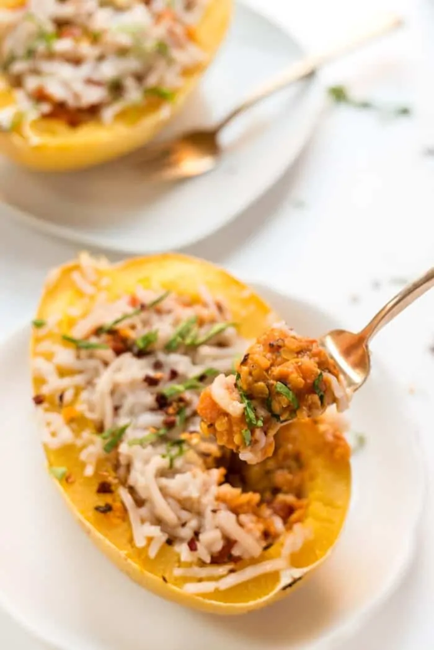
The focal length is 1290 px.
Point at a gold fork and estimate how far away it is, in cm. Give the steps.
Position in the image: (206, 140)
Edges: (149, 176), (394, 13)
Size in the image = √((394 − 149)² + (176 − 13)²) = 294 px
True size ≈ 15.6 cm
Depth = focal length × true size / size in the image = 1290 × 15.6 / 294 = 68.4 cm
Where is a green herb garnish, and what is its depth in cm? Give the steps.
Position in the image: (247, 406)
Edges: (235, 375), (255, 426)
Size in the image = √((255 − 235)² + (426 − 375)²) = 55 px
True size ≈ 2.0 cm
Depth = focal length × true size / size in the image = 1290 × 2.0 / 55 = 46.9 cm
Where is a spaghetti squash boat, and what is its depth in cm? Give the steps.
Position in the image: (159, 441)
Edges: (70, 264), (278, 597)
Size in the image = √((278 − 70)² + (597 − 264)²) = 393 px
True size ≈ 16.2 cm
Depth = focal length × true size / size in the image = 1290 × 16.2 / 393 = 53.2 cm
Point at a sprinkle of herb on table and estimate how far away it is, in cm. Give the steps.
Position in the image: (350, 101)
Edges: (327, 91), (410, 114)
Size in the image = √((410 − 327)² + (114 − 91)²) = 86 px
True size ≈ 4.9 cm
Depth = focal length × true size / size in the image = 1290 × 4.9 / 86 = 73.5 cm
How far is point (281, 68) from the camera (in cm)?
72.7
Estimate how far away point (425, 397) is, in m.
0.617
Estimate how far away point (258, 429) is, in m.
0.483
